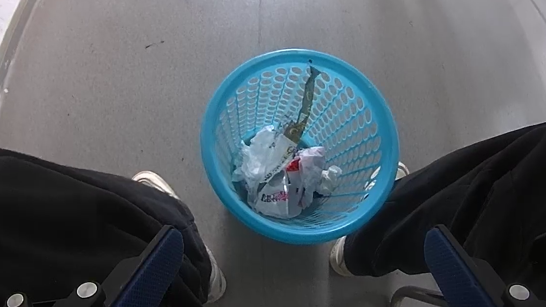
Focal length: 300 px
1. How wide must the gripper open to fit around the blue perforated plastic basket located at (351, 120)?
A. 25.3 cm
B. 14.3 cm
A
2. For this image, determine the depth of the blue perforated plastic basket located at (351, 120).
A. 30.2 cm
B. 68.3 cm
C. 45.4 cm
C
